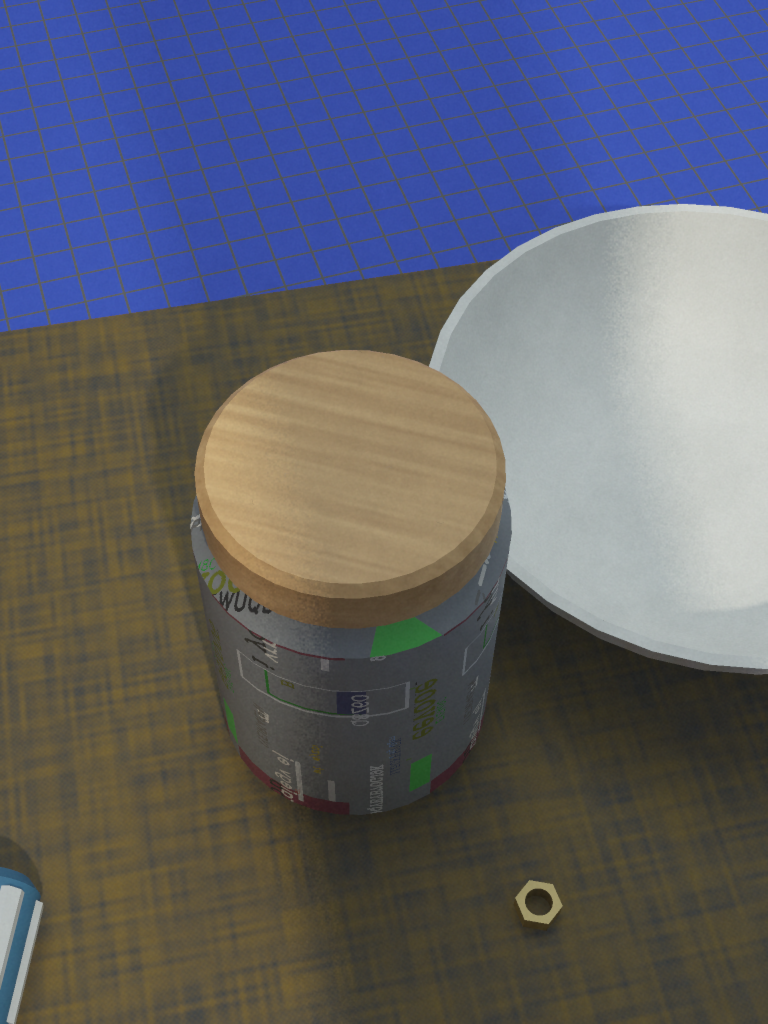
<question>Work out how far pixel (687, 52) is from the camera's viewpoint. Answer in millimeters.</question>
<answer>515 mm.</answer>
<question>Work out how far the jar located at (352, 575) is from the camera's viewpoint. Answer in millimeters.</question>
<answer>256 mm.</answer>
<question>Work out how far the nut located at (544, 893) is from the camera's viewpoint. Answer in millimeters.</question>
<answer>324 mm.</answer>
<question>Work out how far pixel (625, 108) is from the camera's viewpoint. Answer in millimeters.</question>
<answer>496 mm.</answer>
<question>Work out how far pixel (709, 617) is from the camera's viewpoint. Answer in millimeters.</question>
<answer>366 mm.</answer>
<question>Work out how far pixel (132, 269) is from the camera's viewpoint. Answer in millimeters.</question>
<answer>447 mm.</answer>
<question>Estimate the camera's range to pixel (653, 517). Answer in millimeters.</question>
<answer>385 mm.</answer>
